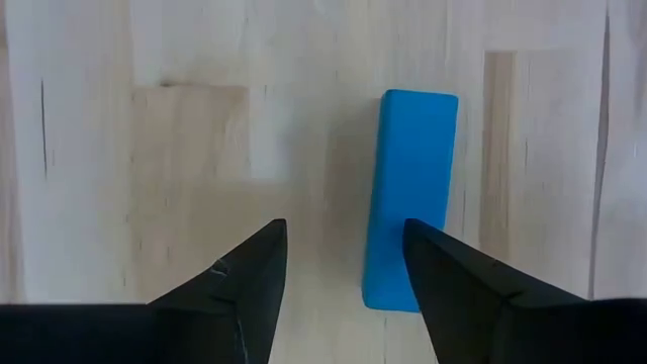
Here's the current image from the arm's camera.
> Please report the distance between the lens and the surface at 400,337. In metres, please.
0.126
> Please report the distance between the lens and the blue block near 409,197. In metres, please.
0.107
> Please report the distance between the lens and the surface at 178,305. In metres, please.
0.056
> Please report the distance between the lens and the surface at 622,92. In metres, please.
0.119
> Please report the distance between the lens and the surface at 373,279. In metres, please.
0.109
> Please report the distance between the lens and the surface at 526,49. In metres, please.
0.118
